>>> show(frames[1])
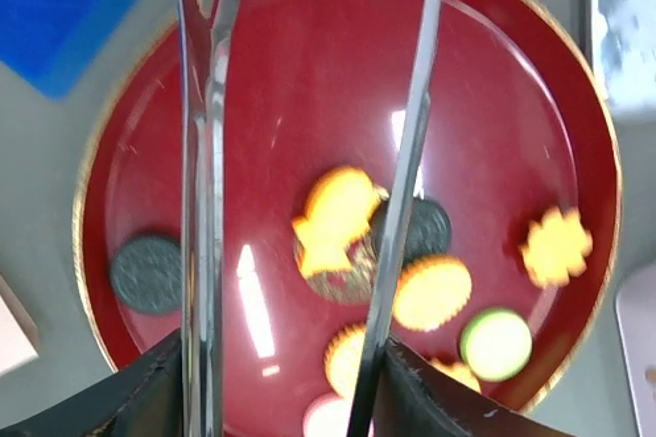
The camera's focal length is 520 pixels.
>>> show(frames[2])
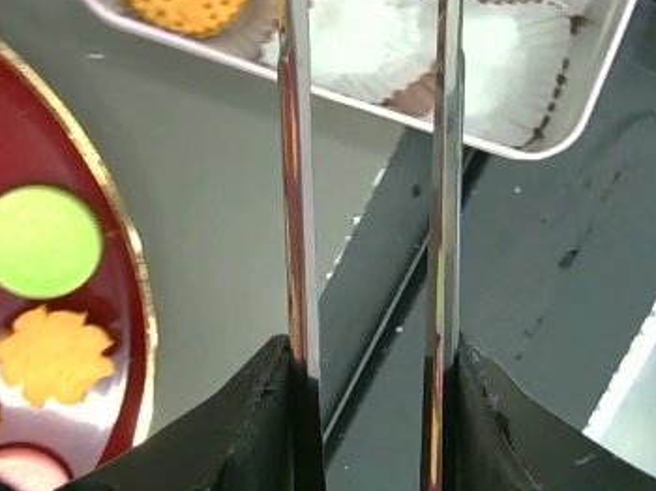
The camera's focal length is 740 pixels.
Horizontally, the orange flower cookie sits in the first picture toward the right.
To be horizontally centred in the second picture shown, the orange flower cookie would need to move right.
